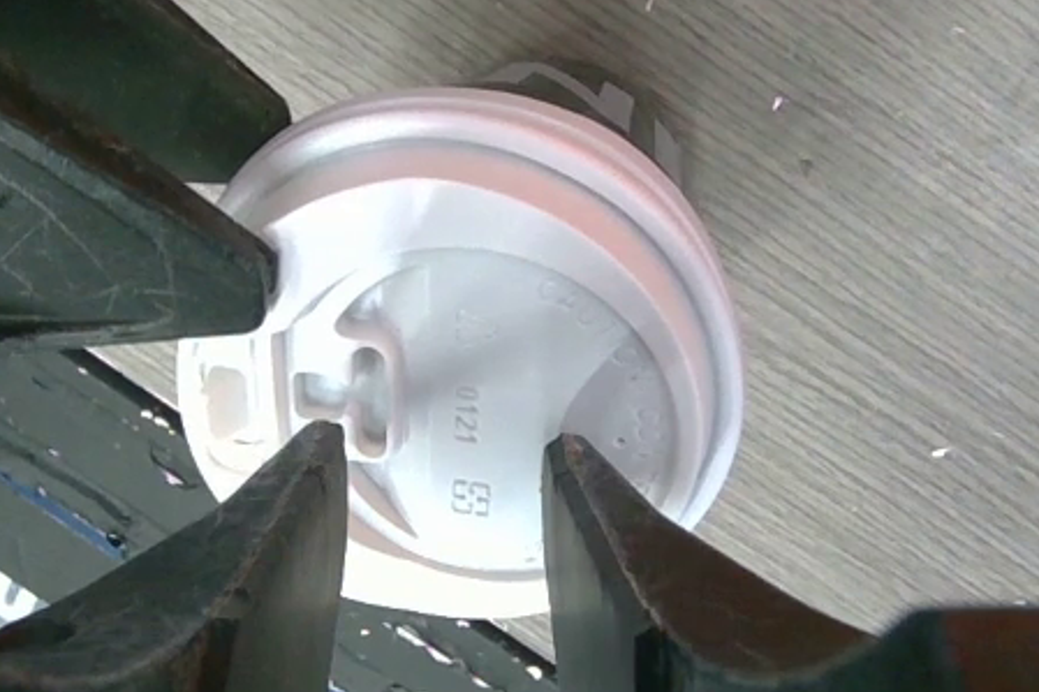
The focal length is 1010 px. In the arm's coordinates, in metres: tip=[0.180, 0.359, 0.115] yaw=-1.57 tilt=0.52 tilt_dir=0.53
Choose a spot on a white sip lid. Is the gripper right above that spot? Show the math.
White sip lid: pixel (505, 308)
Going straight down, the gripper lands at: (447, 443)
Gap right in the picture: about 0.008 m
Gap up in the picture: about 0.024 m
Picture right, in the arm's axes = (cos(yaw), sin(yaw)) = (cos(-1.57), sin(-1.57)) = (0.001, -1.000)
Picture up, in the arm's axes = (-sin(yaw), cos(yaw)) = (1.000, 0.001)
Move = gap right * picture right + gap up * picture up = 0.008 * (0.001, -1.000) + 0.024 * (1.000, 0.001) = (0.024, -0.008) m
Target = tip + move = (0.180, 0.359) + (0.024, -0.008) = (0.204, 0.351) m
Length of the move = sqrt(0.024^2 + (-0.008)^2) = 0.025 m
Lined up (within 0.02 m)? 0.025 >= 0.02, so no
